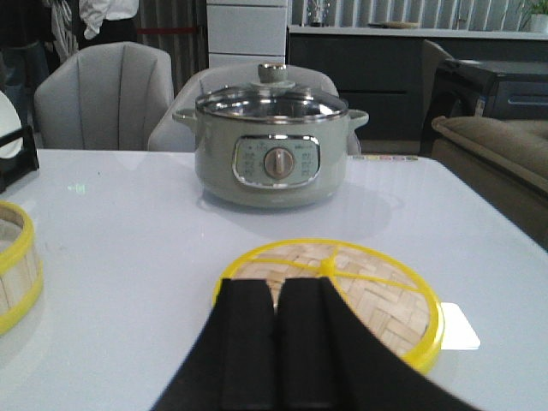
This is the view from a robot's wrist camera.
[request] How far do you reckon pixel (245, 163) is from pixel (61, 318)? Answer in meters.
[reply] Approximately 0.28 m.
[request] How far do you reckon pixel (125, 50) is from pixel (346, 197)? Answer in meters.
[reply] Approximately 1.13 m.
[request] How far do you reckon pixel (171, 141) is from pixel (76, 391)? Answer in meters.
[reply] Approximately 0.68 m.
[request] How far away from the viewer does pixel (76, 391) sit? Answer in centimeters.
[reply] Approximately 32 cm.
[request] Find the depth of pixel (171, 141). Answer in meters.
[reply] Approximately 0.95 m.
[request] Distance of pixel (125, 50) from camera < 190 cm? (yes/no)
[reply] Yes.
